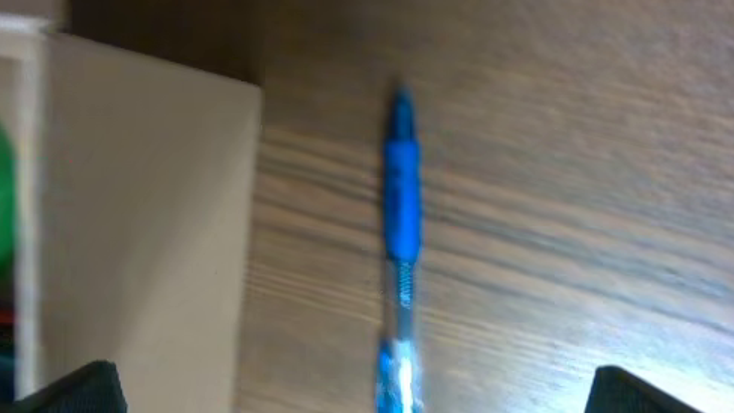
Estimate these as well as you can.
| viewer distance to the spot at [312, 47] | 171 millimeters. |
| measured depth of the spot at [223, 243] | 164 millimeters. |
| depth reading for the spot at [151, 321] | 126 millimeters. |
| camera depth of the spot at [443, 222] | 174 millimeters. |
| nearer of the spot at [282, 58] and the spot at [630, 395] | The spot at [630, 395]. |
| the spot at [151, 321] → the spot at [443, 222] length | 99 millimeters. |
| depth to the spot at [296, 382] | 193 millimeters. |
